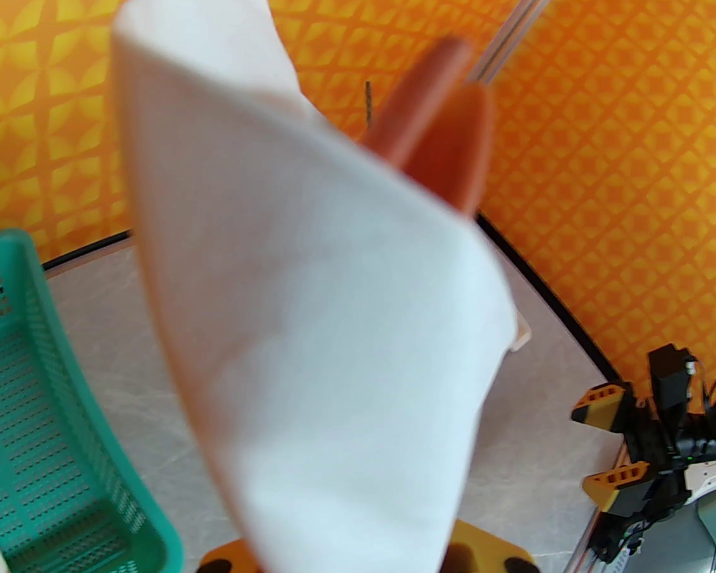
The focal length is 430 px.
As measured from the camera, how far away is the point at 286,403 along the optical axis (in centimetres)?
4.7

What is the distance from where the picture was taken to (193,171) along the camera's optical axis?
0.047 m

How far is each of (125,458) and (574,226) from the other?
81.9cm

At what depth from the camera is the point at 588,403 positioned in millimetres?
391

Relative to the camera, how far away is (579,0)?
22.08 inches

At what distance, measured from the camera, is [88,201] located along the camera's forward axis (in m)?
0.409

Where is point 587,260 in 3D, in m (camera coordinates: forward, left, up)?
(0.761, -0.461, 0.054)

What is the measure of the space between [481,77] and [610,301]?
52.3 centimetres

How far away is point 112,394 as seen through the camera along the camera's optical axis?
366mm

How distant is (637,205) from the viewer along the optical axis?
2.133 ft

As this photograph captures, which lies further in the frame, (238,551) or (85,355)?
(85,355)

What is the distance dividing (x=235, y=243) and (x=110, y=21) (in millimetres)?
378

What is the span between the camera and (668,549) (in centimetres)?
52.6

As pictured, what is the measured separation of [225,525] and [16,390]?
10.11 inches

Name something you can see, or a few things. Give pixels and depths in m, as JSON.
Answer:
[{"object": "teal basket", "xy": [25, 413], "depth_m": 0.303}]

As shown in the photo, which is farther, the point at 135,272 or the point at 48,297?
the point at 135,272

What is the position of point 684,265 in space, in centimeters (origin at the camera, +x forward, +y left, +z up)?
(61.1, -61.5, 4.4)

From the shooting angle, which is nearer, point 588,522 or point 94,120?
point 94,120
